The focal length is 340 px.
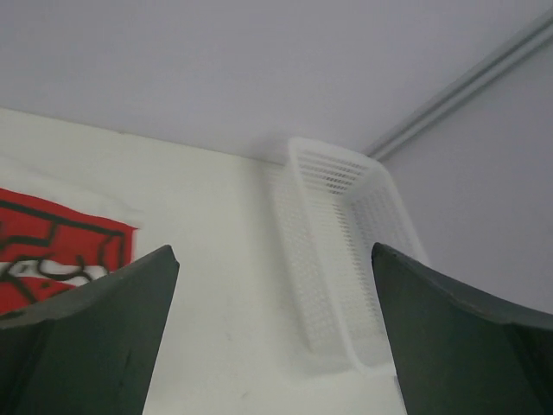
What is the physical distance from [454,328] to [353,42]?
419mm

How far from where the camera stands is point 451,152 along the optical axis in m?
0.572

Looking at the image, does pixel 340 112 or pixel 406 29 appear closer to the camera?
pixel 406 29

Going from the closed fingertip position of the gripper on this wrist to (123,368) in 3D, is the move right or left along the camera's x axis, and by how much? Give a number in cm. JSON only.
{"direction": "left", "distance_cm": 4.4}

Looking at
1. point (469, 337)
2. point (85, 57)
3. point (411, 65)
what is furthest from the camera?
point (411, 65)

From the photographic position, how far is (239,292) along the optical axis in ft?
1.454

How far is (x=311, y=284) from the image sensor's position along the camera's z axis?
46.0 cm

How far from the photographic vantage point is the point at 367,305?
0.586m

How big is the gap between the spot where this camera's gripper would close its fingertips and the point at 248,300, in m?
0.314

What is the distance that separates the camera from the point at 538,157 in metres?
0.477

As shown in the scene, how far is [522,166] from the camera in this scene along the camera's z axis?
492mm

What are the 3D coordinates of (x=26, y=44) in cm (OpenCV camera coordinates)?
(-24.4, -16.3, 32.5)

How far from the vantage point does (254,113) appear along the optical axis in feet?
1.616

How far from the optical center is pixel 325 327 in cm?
42.9

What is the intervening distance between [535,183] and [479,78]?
0.184 m

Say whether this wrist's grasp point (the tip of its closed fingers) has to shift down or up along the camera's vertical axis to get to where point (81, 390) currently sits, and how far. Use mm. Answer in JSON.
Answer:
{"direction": "down", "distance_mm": 24}

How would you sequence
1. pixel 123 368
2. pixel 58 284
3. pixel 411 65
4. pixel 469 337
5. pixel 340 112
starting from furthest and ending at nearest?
pixel 340 112
pixel 411 65
pixel 58 284
pixel 123 368
pixel 469 337

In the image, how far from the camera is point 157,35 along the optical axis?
349 mm

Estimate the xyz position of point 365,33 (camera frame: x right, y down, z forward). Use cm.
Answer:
(10.8, -22.0, 41.2)

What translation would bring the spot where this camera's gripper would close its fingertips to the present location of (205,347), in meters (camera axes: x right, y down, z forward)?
(-0.081, 0.136, 0.231)

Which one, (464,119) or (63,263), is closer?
(63,263)

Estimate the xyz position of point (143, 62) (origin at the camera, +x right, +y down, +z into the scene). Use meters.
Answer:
(-0.149, -0.166, 0.373)

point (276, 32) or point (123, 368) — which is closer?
point (123, 368)

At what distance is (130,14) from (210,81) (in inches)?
4.60

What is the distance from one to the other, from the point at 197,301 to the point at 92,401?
32.8cm

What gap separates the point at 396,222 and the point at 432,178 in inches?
3.94

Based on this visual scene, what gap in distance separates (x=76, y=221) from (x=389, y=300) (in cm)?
30.8
